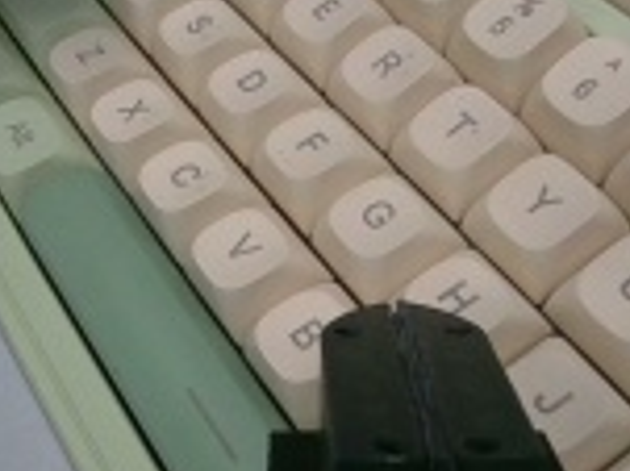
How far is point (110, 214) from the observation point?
15.1cm

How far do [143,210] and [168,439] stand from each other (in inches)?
1.66

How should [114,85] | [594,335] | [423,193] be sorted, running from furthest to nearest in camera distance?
[114,85]
[423,193]
[594,335]

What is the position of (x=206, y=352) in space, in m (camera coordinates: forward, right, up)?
(0.131, -0.016, -0.017)

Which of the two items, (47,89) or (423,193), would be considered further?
(47,89)

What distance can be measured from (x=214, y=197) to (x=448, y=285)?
0.136 ft

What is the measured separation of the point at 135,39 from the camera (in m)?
0.178

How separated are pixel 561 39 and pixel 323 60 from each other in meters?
0.040

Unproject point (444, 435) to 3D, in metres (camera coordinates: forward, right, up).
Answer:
(0.073, 0.011, -0.016)

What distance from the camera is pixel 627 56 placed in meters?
0.138

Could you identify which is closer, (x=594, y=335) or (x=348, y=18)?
(x=594, y=335)

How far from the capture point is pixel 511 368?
0.387ft

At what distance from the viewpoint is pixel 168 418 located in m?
0.127

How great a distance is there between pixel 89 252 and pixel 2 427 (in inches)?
1.63

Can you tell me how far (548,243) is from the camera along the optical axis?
5.00 inches

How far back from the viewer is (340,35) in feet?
0.525

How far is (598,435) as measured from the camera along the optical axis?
110 mm

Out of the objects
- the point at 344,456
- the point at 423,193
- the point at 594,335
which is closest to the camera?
the point at 344,456

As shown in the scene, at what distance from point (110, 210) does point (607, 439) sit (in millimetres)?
86

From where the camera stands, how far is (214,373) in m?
0.129

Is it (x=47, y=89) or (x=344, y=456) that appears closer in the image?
(x=344, y=456)

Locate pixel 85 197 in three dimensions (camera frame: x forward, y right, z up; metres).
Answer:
(0.154, -0.039, 0.006)

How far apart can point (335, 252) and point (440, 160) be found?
0.021 m
